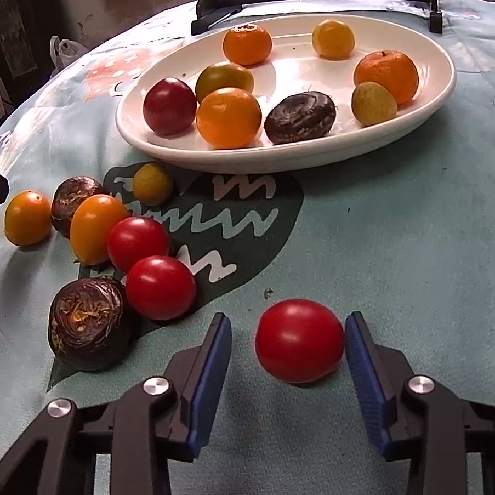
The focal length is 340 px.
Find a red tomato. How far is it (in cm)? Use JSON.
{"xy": [298, 340], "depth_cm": 10.5}
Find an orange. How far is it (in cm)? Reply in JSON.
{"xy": [228, 115], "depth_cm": 17.9}
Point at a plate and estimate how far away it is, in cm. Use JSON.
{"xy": [292, 70], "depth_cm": 27.5}
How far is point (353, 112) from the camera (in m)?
0.195
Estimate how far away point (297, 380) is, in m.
0.108
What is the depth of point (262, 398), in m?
0.116
